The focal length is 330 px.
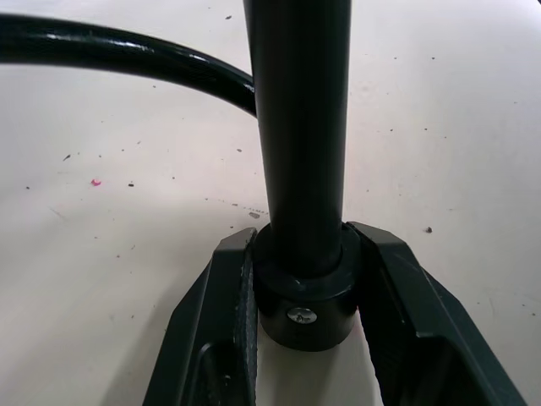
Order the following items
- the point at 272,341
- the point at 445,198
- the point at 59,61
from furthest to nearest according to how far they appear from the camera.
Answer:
1. the point at 445,198
2. the point at 272,341
3. the point at 59,61

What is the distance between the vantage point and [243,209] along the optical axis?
0.424 ft

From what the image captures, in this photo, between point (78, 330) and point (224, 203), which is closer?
point (78, 330)

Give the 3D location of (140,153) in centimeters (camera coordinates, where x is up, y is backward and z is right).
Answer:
(2.3, -15.5, -6.1)

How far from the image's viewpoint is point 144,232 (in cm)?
12.4

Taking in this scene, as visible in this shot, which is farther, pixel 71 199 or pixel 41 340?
pixel 71 199

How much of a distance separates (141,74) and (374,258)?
66mm

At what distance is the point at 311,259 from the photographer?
0.238 ft

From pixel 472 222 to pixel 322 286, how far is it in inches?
3.13

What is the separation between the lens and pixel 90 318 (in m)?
0.103

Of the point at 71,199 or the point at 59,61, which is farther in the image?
the point at 71,199

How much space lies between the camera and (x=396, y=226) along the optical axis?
122 millimetres

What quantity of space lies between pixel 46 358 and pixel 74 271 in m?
0.029

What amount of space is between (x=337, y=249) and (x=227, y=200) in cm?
6.6

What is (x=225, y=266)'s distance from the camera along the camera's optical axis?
7.1cm

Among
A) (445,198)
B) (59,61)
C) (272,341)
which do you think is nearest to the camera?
(59,61)

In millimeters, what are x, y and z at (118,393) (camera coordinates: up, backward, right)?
(-52, -89, -41)

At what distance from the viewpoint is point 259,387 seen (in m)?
0.089

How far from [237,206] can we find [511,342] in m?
0.098

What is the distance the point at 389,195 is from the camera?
131mm

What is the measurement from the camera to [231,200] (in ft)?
0.435

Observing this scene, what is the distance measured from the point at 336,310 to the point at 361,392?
0.027 m

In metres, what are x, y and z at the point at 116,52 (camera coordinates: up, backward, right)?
(0.031, -0.068, -0.032)
